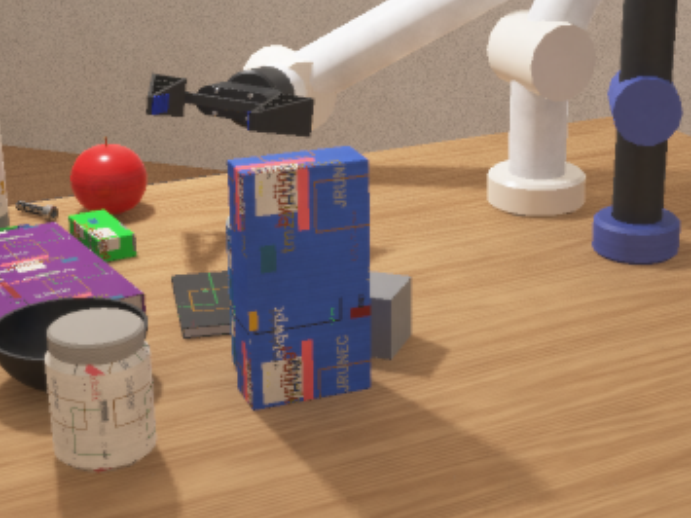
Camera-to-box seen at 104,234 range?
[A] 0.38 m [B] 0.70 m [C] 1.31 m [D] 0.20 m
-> [C] 1.31 m
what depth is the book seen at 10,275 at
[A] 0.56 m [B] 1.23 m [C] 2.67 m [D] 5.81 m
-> [B] 1.23 m
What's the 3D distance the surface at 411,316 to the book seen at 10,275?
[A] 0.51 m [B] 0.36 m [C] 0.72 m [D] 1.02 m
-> [B] 0.36 m
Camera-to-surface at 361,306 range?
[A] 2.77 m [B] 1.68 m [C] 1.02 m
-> [C] 1.02 m
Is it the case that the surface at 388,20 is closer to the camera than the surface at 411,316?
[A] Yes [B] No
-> [B] No
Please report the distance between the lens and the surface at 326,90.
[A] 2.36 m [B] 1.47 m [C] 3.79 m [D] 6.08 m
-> [B] 1.47 m
